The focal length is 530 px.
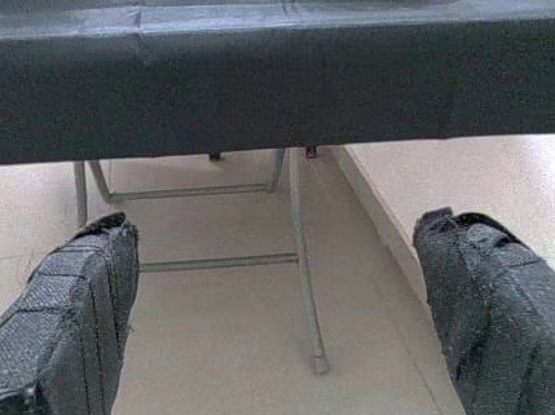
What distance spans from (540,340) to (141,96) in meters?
0.383

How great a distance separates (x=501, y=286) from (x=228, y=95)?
363mm

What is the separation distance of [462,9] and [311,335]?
0.754 meters

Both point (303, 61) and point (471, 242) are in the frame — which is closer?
point (471, 242)

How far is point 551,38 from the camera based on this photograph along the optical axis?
43.6cm

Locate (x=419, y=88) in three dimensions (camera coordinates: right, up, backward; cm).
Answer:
(11.7, 9.9, -44.2)

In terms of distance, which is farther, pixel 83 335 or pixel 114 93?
pixel 114 93

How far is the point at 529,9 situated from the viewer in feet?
1.465

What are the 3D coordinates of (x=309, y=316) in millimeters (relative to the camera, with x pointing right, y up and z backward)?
(61, -213, -1055)

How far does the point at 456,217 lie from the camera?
9.7 cm

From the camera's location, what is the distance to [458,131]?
46.7 centimetres

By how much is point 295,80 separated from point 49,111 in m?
0.201

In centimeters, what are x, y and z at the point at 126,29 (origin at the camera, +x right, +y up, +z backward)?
(-11.9, 14.0, -39.5)

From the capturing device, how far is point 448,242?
0.310ft

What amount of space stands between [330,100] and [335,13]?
72mm

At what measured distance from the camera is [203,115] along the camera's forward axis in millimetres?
425

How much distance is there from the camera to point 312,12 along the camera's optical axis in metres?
0.433

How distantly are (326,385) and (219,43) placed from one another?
749 millimetres

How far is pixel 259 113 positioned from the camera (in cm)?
43.2

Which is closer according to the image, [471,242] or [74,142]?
[471,242]

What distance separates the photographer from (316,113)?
1.443 feet
